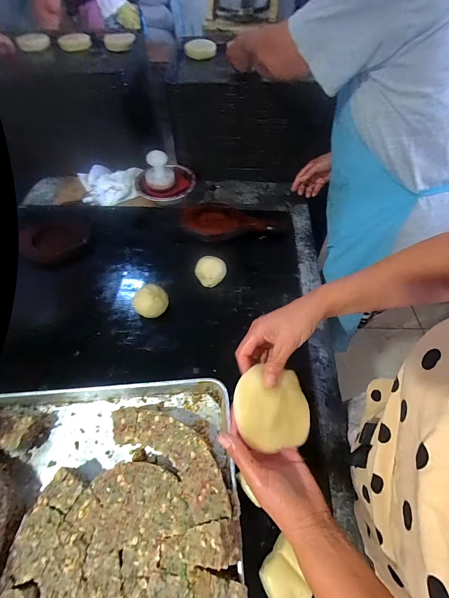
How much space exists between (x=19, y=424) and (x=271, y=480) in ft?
1.440

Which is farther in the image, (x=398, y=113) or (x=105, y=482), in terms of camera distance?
(x=398, y=113)

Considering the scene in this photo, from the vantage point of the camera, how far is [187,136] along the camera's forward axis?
901 millimetres

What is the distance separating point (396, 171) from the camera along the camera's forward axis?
55.5cm

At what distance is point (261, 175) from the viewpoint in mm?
1040

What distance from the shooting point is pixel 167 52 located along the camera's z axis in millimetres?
2182

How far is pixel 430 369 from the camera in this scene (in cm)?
23.9

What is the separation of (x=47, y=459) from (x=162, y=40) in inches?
107.48

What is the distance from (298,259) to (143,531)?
2.174ft

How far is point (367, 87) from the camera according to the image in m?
0.533

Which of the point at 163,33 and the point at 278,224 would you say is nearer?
the point at 278,224

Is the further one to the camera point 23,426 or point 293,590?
point 23,426

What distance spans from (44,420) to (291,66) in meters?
0.849

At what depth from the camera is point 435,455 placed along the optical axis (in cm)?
20.7

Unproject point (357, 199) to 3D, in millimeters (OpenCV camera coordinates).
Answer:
(294, -220, 632)

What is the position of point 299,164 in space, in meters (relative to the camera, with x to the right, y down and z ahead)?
(0.259, -0.464, 0.988)

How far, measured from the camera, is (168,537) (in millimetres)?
394

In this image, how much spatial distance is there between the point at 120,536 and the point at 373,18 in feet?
2.825

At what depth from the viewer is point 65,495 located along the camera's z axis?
16.74 inches

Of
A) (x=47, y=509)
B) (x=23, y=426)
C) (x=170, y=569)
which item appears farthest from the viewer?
(x=23, y=426)

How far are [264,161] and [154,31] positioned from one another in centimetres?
186.7

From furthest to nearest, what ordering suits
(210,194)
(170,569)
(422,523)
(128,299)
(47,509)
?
(210,194)
(128,299)
(47,509)
(170,569)
(422,523)

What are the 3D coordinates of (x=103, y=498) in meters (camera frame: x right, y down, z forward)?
(-0.180, 0.296, 0.424)
